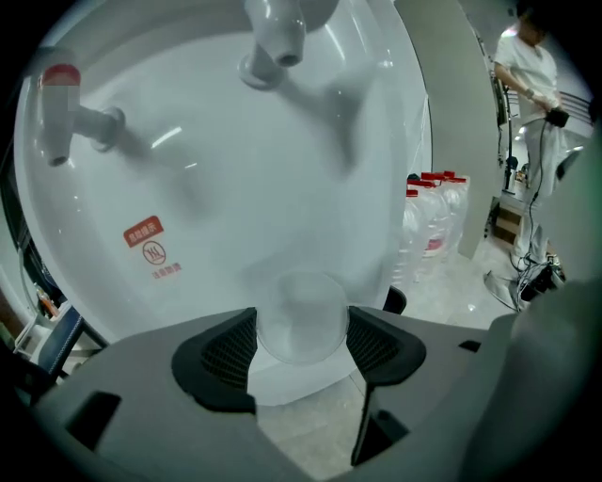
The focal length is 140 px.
how far away is point [412, 140] from the camera in this shot
[a] 67 inches
[b] 28 inches
[c] 104 inches
[d] 43 inches
[b] 28 inches
How far away from the viewer does point [420, 281] sit?
[a] 40 inches
[b] 22 inches
[c] 74 inches
[b] 22 inches
Estimate how far from the lens point [412, 216] is.
[a] 15 inches
[b] 11 inches
[c] 7 inches
[d] 5 inches
[a] 15 inches
Which has the lower depth value, point [213, 318] or point [413, 177]?
[a] point [413, 177]
[b] point [213, 318]
[b] point [213, 318]
Judging from the image, how far is point [413, 177] from point [424, 191]?
[a] 12 inches
[b] 23 inches
[b] 23 inches
